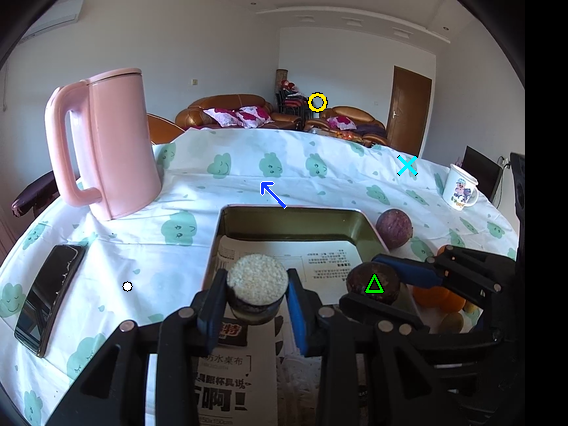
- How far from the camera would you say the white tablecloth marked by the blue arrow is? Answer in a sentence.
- The range from the camera to the white tablecloth marked by the blue arrow is 33.5 centimeters.
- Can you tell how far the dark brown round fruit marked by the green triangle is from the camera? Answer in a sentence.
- From where the picture was taken, the dark brown round fruit marked by the green triangle is about 10.5 centimeters away.
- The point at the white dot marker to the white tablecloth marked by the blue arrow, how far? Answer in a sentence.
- The direct distance between the point at the white dot marker and the white tablecloth marked by the blue arrow works out to 25.7 centimeters.
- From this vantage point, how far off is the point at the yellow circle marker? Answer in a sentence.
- The camera is separated from the point at the yellow circle marker by 367.6 centimeters.
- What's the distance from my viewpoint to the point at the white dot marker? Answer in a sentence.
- The z-distance from the camera to the point at the white dot marker is 15.5 centimeters.
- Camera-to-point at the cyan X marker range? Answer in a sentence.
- The camera's distance to the point at the cyan X marker comes out to 38.8 centimeters.
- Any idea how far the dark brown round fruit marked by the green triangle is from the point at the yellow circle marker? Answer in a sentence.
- The distance separating the dark brown round fruit marked by the green triangle and the point at the yellow circle marker is roughly 464.9 centimeters.
